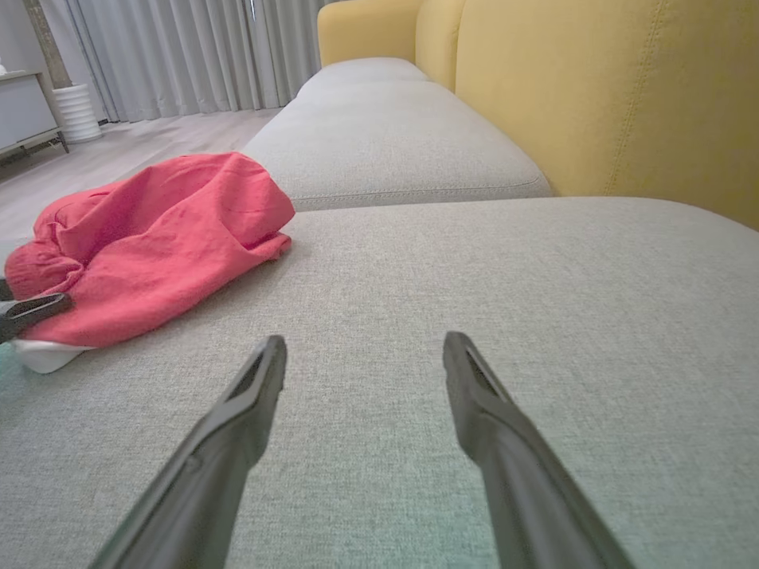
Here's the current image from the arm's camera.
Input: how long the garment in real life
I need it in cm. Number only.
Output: 19.3
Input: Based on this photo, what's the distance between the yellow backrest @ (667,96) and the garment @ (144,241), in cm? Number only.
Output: 57.5
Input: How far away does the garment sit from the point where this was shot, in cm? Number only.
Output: 26.8
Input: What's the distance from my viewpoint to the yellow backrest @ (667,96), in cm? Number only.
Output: 44.3
